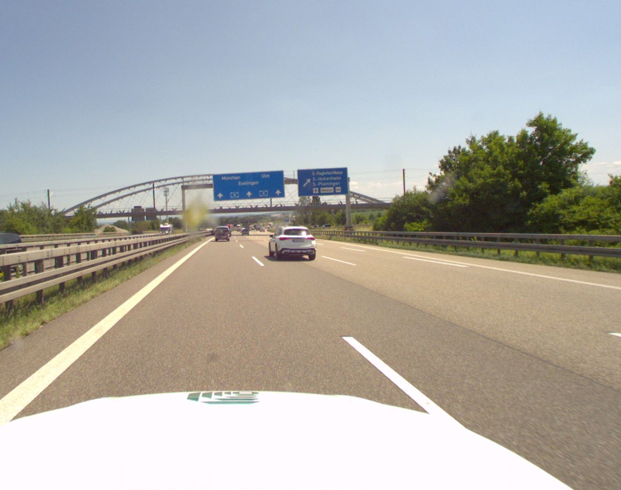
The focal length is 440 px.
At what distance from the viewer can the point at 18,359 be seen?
15.8 feet

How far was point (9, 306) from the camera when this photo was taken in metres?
6.85

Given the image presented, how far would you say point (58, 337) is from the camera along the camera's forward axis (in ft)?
19.1

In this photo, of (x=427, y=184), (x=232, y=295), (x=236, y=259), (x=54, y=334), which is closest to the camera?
(x=54, y=334)

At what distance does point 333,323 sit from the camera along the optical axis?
7.47 metres

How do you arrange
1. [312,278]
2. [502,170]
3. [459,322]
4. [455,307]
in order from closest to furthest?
[459,322] < [455,307] < [312,278] < [502,170]

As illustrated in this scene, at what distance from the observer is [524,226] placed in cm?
2851

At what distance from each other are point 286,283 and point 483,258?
14.2 meters

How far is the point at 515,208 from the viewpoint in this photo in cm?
2833

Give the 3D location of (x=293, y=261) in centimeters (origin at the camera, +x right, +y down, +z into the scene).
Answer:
(-101, 76, 2150)

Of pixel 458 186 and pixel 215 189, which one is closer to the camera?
pixel 458 186

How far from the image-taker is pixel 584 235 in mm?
23083

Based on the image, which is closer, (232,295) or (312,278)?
(232,295)

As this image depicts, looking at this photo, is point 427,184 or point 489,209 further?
point 427,184

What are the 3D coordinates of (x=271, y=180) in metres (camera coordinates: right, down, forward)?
(-5.38, -8.27, 56.68)

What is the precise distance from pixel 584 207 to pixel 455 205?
6.96 metres

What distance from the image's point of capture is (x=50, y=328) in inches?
249

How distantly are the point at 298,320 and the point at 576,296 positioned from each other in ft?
22.0

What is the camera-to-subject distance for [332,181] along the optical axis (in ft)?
191

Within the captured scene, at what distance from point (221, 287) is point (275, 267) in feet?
21.0

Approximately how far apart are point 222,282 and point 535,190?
72.6 feet

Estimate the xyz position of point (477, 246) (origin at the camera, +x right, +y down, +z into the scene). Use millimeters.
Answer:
(8223, 10, 25080)

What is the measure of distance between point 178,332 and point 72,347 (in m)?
1.55
